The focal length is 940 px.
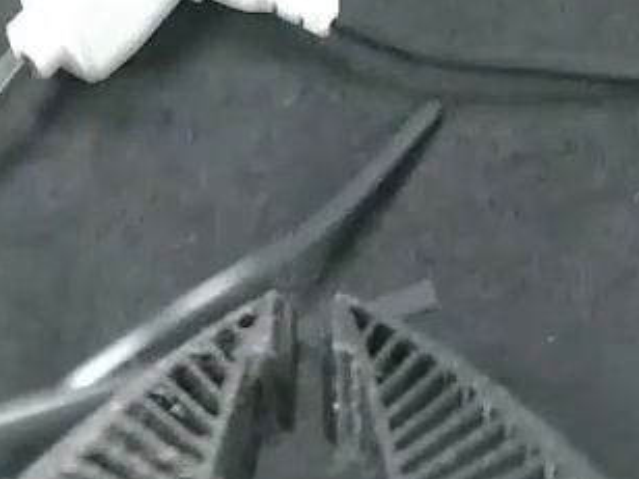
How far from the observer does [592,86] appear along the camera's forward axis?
0.723ft

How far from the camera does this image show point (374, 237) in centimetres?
20.3

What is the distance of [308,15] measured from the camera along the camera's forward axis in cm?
21.9

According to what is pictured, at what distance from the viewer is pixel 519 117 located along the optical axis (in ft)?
0.71

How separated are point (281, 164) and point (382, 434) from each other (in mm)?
112

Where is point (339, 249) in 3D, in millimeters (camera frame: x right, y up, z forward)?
(4, -2, 201)

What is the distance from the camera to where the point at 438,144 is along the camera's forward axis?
212 millimetres

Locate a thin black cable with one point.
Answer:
(316, 220)

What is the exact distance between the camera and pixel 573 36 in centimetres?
22.5

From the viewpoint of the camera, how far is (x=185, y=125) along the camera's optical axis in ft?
0.69

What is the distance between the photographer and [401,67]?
0.718 feet

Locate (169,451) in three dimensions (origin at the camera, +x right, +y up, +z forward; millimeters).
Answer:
(-15, -21, 99)

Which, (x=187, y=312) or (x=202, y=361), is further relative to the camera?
(x=187, y=312)

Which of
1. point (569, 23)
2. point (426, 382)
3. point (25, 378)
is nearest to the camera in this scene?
point (426, 382)

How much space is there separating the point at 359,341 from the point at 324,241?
0.265 feet

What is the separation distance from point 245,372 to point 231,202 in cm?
9.1

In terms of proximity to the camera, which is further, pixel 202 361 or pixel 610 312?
pixel 610 312

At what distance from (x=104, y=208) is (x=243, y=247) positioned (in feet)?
0.10
